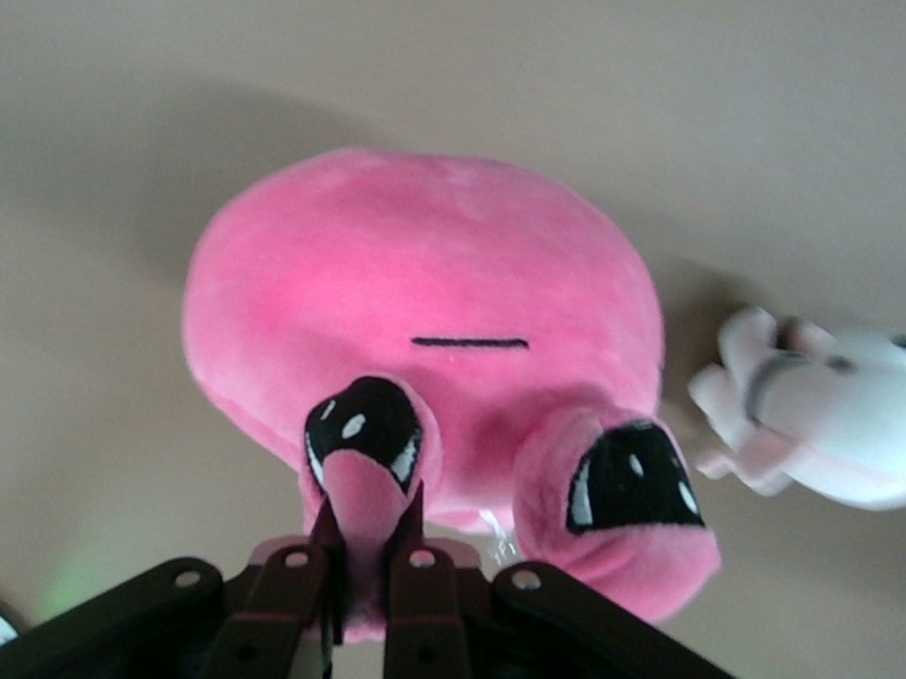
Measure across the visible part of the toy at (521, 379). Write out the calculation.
True size: about 14.0 cm
Opposite edges: (260, 442), (662, 346)
Size in pixels = sqrt((662 - 260)^2 + (442 - 346)^2) = 413 px
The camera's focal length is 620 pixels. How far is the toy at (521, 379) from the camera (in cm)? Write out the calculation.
Distance from the camera = focal length * true size / size in pixels = 620 * 14.0 / 413 = 21.0 cm
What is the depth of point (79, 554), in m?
0.577
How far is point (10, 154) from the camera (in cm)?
44.0
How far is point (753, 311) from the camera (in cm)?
47.6
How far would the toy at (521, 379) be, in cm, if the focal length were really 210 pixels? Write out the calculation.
Distance from the camera = focal length * true size / size in pixels = 210 * 14.0 / 413 = 7.1 cm
